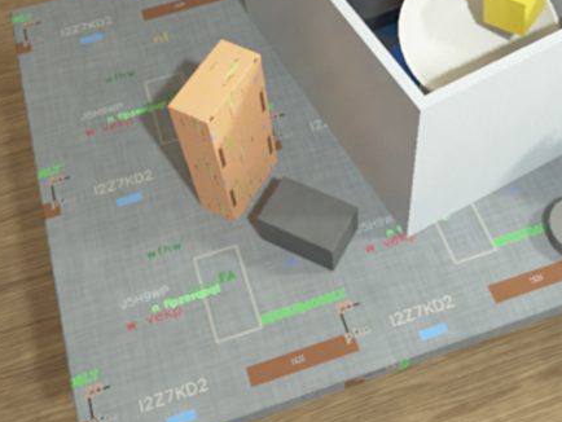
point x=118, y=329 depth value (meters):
0.791
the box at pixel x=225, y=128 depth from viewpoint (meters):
0.723
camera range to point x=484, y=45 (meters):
0.808
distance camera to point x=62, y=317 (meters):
0.803
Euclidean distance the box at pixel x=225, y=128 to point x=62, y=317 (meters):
0.264
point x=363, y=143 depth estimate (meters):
0.803
